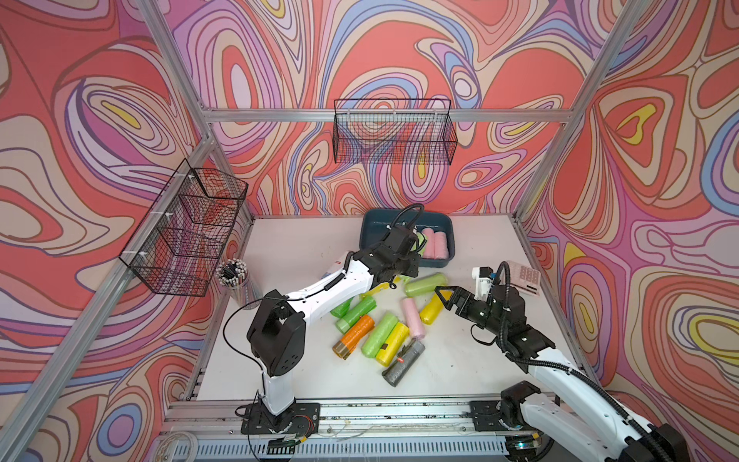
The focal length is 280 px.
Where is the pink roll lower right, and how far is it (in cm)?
(440, 249), 106.6 cm
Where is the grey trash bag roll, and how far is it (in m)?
(398, 370), 0.794 m
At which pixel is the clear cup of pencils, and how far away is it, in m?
(233, 272), 0.869 m
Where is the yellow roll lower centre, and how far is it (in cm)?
(386, 356), 82.2 cm
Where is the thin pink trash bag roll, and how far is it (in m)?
(411, 311), 0.905 m
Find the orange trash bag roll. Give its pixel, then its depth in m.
(365, 325), 0.877 m
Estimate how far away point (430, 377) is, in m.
0.82
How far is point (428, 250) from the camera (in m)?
1.06
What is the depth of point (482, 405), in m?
0.76
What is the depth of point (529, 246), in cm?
117.9
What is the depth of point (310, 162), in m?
1.06
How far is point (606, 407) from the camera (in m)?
0.46
